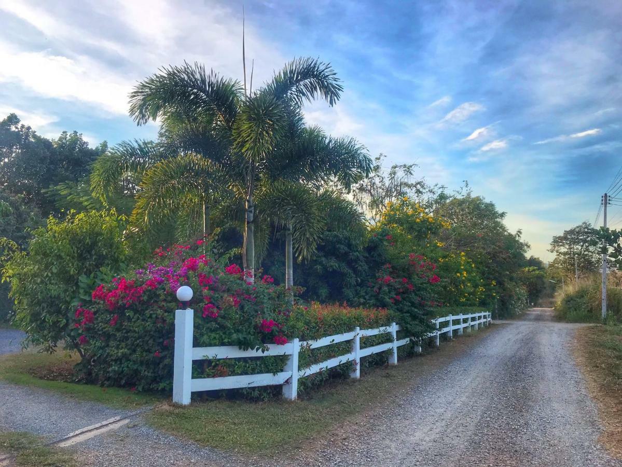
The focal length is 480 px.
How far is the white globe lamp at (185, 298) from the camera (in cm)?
605.9
